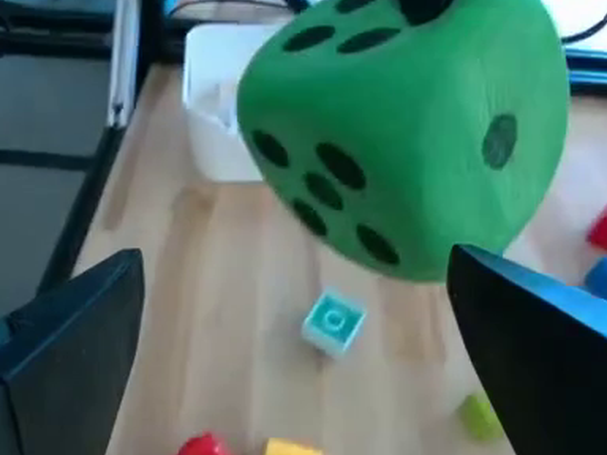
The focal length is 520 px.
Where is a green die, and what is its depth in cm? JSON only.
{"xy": [405, 119], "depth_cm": 12.7}
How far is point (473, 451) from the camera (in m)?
0.313
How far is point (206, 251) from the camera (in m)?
0.407
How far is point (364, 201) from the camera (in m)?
0.147
